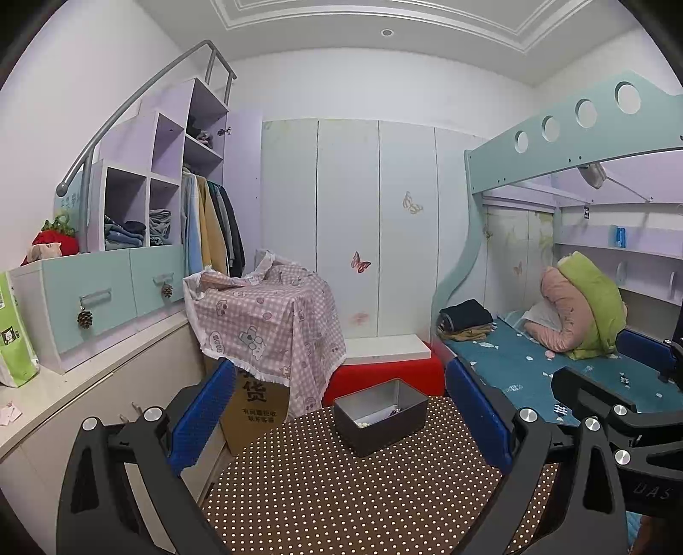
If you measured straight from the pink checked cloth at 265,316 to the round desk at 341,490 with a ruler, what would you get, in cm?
70.8 cm
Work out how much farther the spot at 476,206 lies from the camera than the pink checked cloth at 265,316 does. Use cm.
68.9 cm
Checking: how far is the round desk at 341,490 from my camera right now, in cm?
29.2 cm
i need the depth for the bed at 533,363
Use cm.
107.2 cm
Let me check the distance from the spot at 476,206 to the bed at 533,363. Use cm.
109.7 cm
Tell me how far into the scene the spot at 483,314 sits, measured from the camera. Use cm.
149.3 cm
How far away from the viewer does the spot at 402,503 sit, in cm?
25.9 cm
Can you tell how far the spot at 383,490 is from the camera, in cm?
28.7 cm
